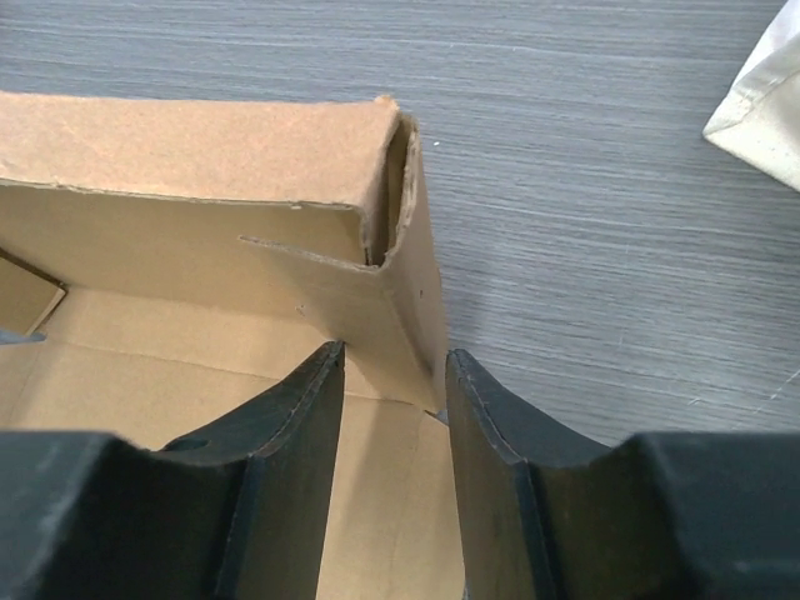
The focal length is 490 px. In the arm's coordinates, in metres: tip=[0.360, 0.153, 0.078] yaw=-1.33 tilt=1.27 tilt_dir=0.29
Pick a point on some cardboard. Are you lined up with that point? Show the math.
Cardboard: pixel (151, 350)
Spot straight below the gripper: (392, 358)
Offset right in the picture ~ -0.125 m
Offset up in the picture ~ 0.024 m
Picture right, in the arm's axes = (cos(yaw), sin(yaw)) = (cos(-1.33), sin(-1.33)) = (0.238, -0.971)
Picture up, in the arm's axes = (-sin(yaw), cos(yaw)) = (0.971, 0.238)
Move = offset right * picture right + offset up * picture up = -0.125 * (0.238, -0.971) + 0.024 * (0.971, 0.238) = (-0.006, 0.127) m
Goal = tip + move = (0.360, 0.153) + (-0.006, 0.127) = (0.354, 0.280) m
Length of the move = sqrt((-0.006)**2 + 0.127**2) = 0.127 m
Lined up (within 0.02 m)? 0.127 >= 0.02, so no
